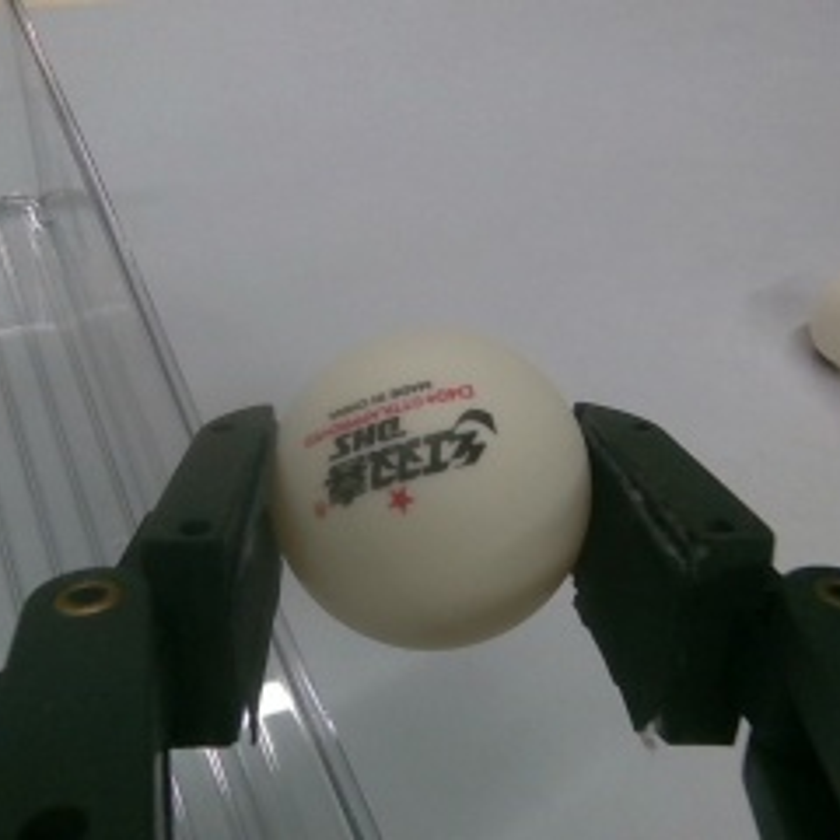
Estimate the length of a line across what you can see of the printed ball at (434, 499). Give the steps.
True size ≈ 3.4 cm
Opposite edges: (434, 334), (434, 649)
Apparent size = 649 − 334 = 315 px
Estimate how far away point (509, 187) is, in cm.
30.6
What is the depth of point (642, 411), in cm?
25.1
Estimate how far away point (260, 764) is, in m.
0.17
